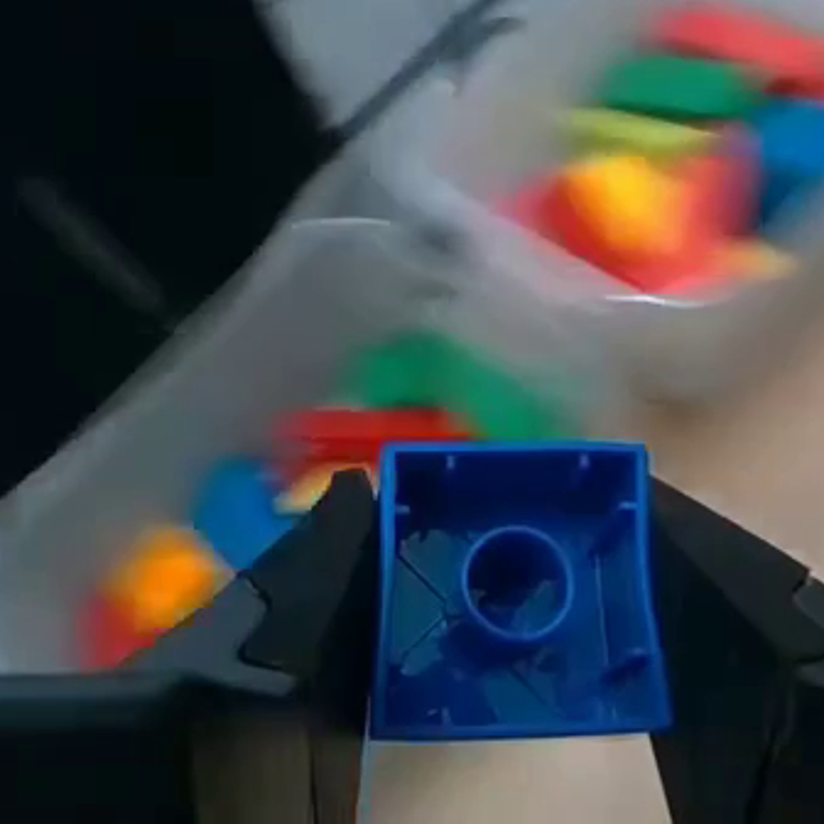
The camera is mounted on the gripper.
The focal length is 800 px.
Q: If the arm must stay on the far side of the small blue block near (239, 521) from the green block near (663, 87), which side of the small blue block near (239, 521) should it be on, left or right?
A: left
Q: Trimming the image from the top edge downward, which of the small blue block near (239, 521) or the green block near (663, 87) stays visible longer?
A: the small blue block
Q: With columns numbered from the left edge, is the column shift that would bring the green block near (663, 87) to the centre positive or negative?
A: negative
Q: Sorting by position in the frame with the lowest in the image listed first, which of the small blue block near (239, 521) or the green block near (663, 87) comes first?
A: the small blue block
